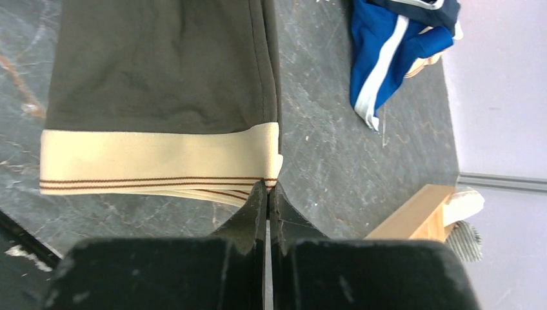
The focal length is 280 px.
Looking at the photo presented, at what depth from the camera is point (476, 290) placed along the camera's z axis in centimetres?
54.6

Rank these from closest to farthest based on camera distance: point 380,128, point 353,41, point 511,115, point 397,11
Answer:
point 397,11, point 353,41, point 380,128, point 511,115

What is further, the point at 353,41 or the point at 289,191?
the point at 353,41

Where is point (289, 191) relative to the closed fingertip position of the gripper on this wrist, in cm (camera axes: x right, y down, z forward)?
(2.0, 2.1, 14.7)

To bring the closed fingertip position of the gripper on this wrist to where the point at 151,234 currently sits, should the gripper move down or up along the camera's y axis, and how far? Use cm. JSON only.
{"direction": "down", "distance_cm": 4.0}

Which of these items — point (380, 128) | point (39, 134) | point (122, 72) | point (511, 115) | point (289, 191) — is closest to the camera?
point (39, 134)

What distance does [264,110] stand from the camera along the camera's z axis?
0.147 m

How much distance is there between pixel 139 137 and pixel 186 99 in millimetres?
39

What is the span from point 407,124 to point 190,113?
0.440 metres

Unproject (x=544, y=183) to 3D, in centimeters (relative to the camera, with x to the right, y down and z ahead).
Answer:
(64.0, 6.4, 65.0)

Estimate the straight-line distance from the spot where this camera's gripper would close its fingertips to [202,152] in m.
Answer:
0.052

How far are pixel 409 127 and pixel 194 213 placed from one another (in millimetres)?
437

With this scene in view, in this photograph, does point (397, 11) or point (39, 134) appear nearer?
point (39, 134)

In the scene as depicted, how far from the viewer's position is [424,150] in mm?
566

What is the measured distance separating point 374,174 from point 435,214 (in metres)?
0.175

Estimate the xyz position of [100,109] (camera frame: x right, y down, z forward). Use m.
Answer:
(-0.106, -0.029, 0.170)

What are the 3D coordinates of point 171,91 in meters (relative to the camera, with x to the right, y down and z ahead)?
(-0.067, -0.043, 0.185)

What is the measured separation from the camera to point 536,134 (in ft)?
1.992

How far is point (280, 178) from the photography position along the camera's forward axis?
0.941ft

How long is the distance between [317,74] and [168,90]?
18.7cm

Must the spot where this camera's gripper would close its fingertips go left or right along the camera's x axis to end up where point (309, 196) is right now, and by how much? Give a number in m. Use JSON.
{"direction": "right", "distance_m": 0.044}

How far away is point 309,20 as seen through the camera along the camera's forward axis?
30.5cm

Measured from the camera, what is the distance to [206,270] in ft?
0.105

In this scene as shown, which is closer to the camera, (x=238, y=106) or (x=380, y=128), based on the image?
(x=238, y=106)

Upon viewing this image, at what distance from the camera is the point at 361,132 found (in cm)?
39.2

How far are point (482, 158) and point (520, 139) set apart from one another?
0.318 ft

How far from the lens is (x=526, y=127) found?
61.0 centimetres
